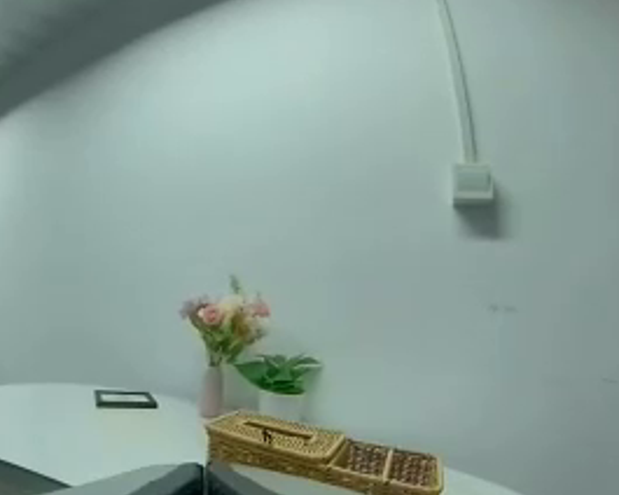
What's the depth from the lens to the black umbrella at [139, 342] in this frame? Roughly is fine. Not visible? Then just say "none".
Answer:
none
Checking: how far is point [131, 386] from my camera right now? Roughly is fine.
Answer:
99 centimeters.
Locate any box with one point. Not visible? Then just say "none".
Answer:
[323, 451]
